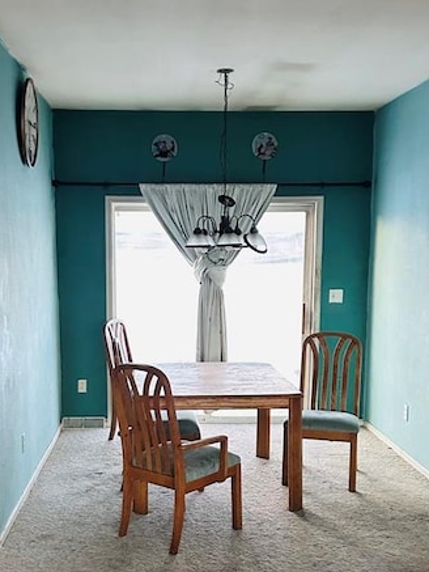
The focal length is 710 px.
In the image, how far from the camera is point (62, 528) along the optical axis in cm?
365

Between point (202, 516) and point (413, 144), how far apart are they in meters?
2.91

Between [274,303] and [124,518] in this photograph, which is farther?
[274,303]

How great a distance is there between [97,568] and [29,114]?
278cm

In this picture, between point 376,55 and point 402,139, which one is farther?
point 402,139

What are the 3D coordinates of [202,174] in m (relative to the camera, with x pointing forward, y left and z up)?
(5.94, 0.10, 0.89)

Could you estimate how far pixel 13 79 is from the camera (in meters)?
4.21

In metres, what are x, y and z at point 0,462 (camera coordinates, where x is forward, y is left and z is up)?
(3.49, 1.07, -0.89)

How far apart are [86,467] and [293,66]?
2.89 meters

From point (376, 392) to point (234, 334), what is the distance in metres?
1.33

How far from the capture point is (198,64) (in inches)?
175

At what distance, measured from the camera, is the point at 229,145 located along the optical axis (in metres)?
5.94

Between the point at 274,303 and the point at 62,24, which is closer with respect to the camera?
the point at 62,24

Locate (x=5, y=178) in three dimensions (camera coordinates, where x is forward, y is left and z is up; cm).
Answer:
(387, 112, 57)

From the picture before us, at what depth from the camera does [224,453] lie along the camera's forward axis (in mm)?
3554

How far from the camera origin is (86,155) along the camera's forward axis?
5.87 meters

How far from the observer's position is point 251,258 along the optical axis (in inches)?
246

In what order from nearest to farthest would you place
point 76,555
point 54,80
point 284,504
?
point 76,555
point 284,504
point 54,80

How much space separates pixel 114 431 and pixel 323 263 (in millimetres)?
2194

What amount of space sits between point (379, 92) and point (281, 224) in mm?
1424

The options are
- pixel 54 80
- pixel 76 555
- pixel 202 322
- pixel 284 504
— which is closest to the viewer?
pixel 76 555

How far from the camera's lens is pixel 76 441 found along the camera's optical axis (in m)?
5.40

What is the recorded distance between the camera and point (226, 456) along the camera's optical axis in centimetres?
358
